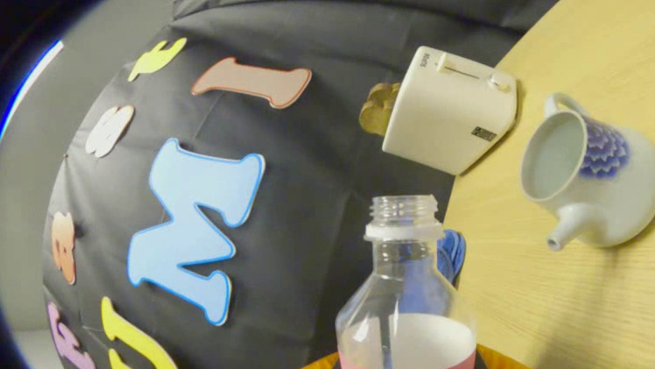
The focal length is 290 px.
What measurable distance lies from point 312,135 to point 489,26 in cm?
43.9

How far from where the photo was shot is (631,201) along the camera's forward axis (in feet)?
0.255

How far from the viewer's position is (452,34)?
1.514 ft

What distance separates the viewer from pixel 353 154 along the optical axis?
544 millimetres

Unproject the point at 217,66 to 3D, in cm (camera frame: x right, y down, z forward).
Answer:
(-31.8, -37.1, 66.4)

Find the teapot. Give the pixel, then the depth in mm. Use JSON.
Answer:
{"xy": [595, 180], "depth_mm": 87}

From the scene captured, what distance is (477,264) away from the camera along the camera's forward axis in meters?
0.309

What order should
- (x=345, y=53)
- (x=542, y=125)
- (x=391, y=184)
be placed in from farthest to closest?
1. (x=345, y=53)
2. (x=391, y=184)
3. (x=542, y=125)

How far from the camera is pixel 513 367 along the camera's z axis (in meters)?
0.076

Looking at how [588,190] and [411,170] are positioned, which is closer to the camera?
[588,190]

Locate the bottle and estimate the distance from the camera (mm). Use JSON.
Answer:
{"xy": [405, 346], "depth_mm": 81}

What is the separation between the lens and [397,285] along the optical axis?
9.6cm

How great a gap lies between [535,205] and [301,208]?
1.305 ft

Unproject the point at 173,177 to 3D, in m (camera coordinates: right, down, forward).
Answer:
(-0.357, -0.034, 0.577)

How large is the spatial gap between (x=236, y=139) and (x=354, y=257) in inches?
14.65

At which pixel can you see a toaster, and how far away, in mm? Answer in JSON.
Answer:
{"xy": [449, 120], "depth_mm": 332}

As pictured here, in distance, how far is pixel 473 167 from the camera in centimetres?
44.2

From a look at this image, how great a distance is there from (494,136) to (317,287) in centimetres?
41.4

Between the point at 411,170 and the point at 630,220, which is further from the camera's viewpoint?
the point at 411,170

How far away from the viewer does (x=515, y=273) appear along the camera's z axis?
215 millimetres
